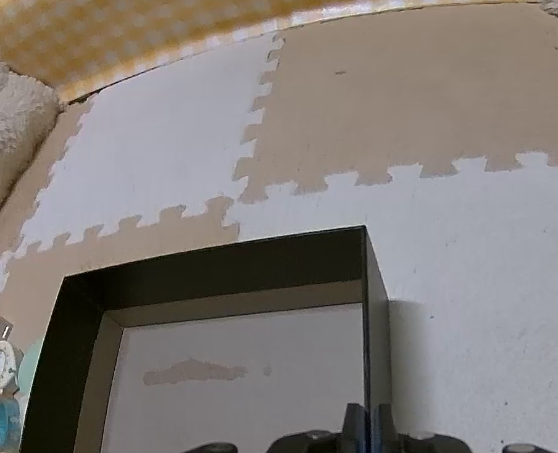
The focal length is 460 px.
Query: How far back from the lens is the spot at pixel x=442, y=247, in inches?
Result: 10.6
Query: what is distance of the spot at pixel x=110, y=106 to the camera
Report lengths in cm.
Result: 58.1
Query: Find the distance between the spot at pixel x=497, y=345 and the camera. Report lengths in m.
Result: 0.219
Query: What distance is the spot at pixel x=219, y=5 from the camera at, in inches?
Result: 20.6
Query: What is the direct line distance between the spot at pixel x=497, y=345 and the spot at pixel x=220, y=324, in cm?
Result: 16.9
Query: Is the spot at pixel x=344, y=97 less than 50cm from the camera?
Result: Yes.
